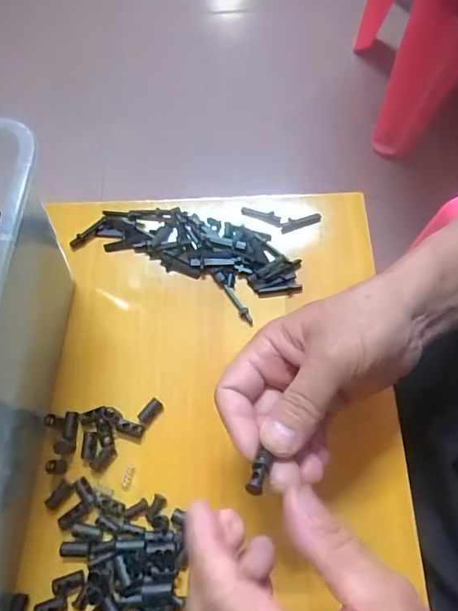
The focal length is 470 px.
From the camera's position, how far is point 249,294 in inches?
14.52

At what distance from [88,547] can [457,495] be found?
0.28 meters

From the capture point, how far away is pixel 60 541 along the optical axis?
312 mm

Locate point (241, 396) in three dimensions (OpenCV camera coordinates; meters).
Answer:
(0.007, 0.051, 0.265)

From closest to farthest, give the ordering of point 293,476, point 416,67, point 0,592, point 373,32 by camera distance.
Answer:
point 293,476, point 0,592, point 416,67, point 373,32

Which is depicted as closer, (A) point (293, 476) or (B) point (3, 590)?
(A) point (293, 476)

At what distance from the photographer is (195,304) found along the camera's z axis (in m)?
0.38

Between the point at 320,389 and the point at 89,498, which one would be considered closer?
the point at 320,389

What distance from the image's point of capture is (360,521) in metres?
0.31

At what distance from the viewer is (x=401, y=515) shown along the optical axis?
0.31 m

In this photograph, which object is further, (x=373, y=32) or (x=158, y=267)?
(x=373, y=32)

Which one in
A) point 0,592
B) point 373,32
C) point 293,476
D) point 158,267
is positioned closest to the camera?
point 293,476

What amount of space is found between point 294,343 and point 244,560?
0.11 meters

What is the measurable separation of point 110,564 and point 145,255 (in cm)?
21.8

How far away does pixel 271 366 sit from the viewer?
0.27 meters

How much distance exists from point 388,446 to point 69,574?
0.731 ft

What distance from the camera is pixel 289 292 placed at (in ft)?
1.20

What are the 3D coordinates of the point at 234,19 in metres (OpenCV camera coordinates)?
(0.017, -0.901, 1.428)

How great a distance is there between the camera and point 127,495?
32.3 centimetres

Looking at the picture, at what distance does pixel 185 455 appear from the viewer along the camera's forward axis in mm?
332

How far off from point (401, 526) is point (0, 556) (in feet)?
0.84

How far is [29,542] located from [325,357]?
22.8 cm

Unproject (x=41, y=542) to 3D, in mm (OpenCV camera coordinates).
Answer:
(-120, 151, 312)
